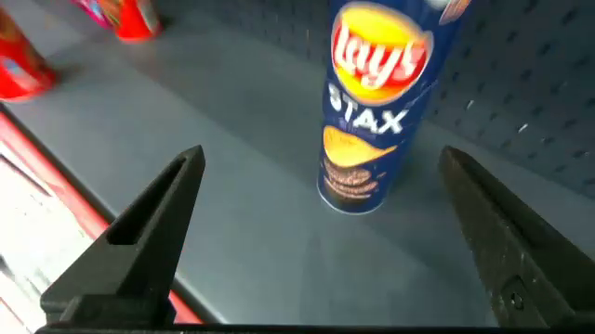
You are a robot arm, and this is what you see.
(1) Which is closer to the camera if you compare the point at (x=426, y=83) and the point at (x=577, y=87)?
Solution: The point at (x=426, y=83)
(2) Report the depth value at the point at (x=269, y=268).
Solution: 0.249m
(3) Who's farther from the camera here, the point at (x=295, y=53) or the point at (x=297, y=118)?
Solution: The point at (x=295, y=53)
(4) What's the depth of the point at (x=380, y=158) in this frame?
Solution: 0.203m
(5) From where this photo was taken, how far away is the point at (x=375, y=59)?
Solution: 0.140m
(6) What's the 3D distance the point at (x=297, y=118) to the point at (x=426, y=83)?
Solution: 0.205m
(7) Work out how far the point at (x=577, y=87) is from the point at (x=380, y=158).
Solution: 0.177m
